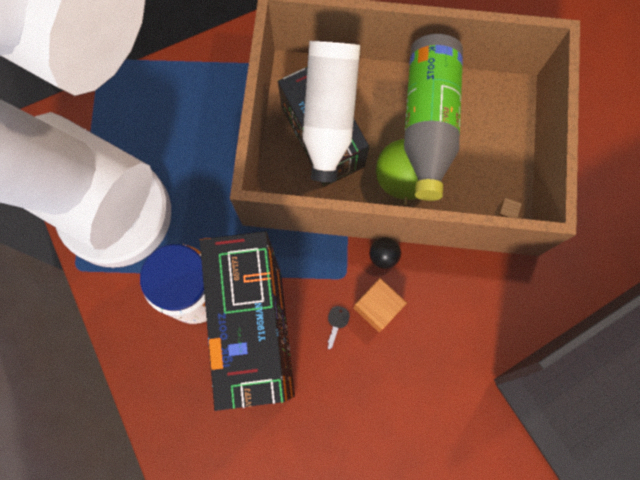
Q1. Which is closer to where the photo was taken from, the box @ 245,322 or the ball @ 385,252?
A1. the box

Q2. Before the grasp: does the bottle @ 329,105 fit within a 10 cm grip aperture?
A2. yep

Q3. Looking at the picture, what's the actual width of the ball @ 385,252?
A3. 3.8 cm

